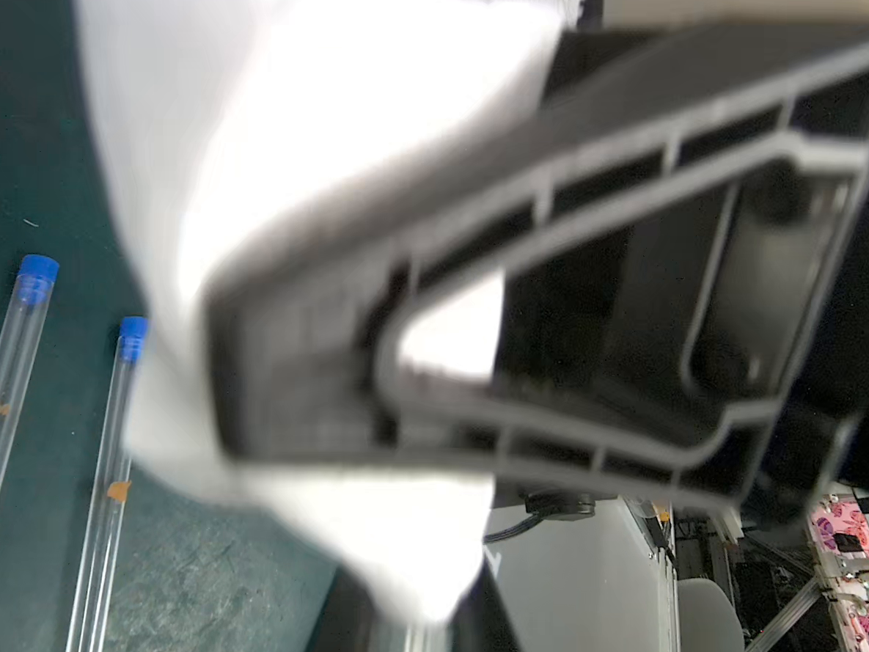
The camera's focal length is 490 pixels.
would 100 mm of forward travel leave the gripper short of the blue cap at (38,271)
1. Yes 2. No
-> 1
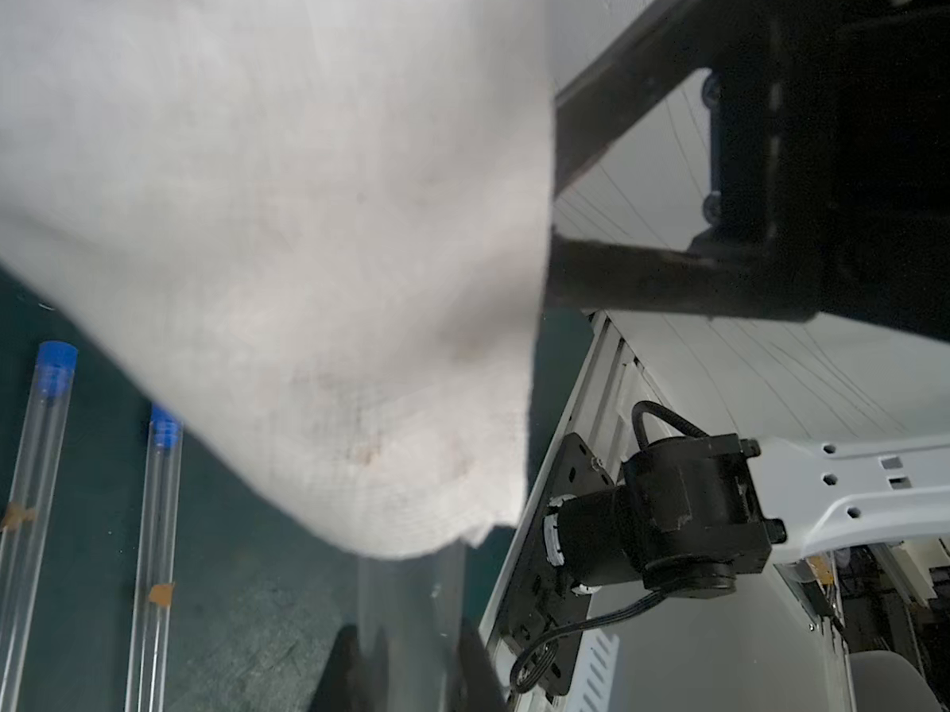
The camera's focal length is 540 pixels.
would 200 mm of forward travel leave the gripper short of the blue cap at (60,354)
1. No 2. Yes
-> 1
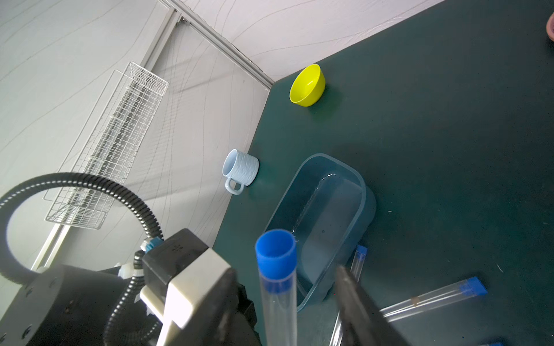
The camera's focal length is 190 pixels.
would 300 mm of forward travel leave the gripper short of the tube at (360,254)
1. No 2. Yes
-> 1
